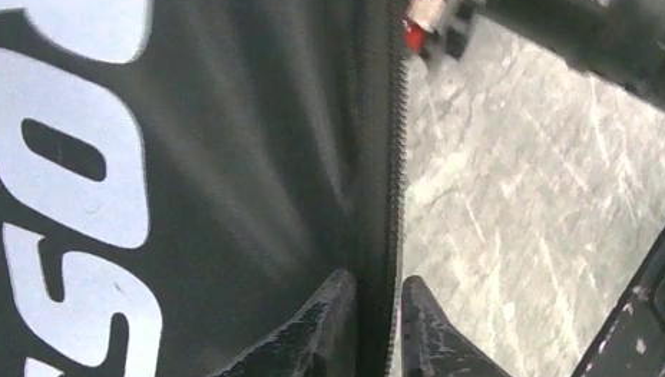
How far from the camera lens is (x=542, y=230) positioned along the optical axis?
421 mm

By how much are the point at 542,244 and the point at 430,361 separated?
0.357m

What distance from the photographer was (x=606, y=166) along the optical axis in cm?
45.7

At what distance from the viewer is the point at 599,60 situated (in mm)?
183

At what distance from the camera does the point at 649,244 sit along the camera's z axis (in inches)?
18.40

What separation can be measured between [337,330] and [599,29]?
12.4cm

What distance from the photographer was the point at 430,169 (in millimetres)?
387

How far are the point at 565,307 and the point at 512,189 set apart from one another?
0.093 meters

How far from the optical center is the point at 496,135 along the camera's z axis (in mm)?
414

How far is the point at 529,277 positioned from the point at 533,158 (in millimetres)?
84

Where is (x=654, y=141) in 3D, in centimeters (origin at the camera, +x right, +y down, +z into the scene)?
(26.6, -4.0, 48.6)

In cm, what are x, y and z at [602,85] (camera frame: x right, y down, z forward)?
(21.2, -8.1, 46.6)

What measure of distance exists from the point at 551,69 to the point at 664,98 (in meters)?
0.276

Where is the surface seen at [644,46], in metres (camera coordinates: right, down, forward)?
(0.091, -0.042, 0.172)

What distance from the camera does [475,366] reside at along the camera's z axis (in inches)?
3.40

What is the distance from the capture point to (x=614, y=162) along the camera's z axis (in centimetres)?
46.2

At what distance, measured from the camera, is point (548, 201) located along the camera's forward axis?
426 mm
